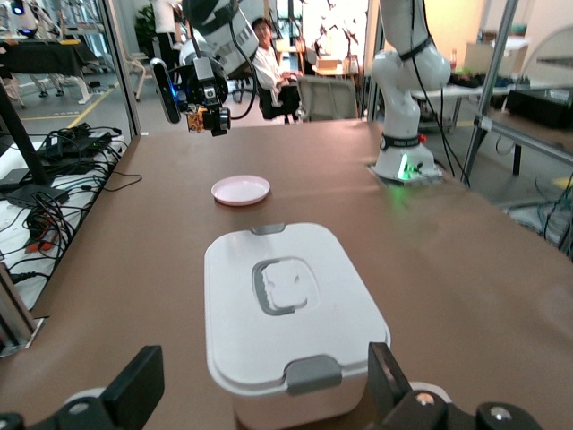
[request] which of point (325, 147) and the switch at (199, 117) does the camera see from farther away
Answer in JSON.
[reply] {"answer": "point (325, 147)"}
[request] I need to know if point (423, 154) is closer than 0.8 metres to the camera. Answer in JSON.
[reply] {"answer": false}
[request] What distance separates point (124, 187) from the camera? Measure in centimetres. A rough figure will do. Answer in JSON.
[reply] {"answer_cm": 118}
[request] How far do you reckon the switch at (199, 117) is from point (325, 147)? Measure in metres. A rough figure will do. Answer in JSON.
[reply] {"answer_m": 0.93}
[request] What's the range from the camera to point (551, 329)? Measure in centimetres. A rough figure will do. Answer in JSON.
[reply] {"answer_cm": 64}
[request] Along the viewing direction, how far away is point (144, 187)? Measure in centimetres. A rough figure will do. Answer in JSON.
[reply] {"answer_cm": 118}
